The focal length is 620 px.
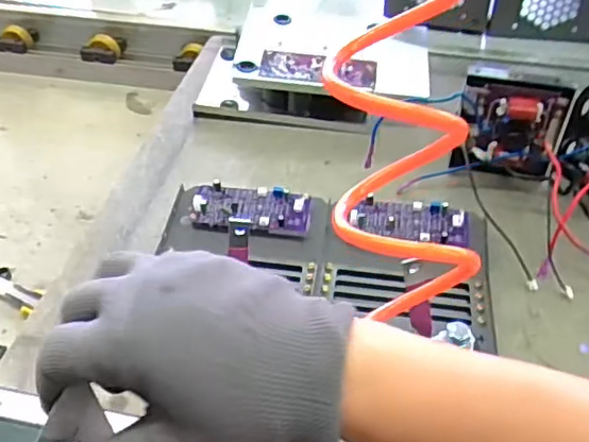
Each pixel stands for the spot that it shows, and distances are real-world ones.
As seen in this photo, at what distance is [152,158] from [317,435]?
51.6 cm

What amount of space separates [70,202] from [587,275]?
0.581 m

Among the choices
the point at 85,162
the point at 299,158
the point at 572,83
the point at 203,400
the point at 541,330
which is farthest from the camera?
the point at 85,162

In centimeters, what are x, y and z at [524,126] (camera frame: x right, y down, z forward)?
(22.4, -9.2, 60.3)

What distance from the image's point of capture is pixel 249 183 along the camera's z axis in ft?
2.199

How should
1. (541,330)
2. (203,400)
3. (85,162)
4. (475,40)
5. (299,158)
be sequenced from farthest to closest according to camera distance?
(475,40) > (85,162) > (299,158) > (541,330) > (203,400)

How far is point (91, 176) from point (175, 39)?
0.904ft

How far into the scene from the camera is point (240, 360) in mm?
231

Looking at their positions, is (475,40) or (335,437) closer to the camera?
(335,437)

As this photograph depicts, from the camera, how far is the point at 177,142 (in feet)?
2.357

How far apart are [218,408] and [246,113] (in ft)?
1.861

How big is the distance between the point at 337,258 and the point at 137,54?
21.70 inches

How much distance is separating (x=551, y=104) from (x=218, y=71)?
0.410 meters

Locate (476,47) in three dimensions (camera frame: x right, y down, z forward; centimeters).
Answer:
(26.5, -25.2, 90.0)

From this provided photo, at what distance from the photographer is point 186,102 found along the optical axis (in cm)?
76.8

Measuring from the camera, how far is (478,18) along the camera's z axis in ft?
2.899

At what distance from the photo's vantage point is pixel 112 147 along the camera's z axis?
0.853m

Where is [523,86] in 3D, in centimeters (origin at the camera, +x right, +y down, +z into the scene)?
(22.0, -12.9, 59.6)

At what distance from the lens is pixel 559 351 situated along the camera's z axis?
51.1cm

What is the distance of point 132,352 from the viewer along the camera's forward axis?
9.14 inches

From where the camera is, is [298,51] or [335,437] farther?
[298,51]

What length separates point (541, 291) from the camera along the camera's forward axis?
558 millimetres
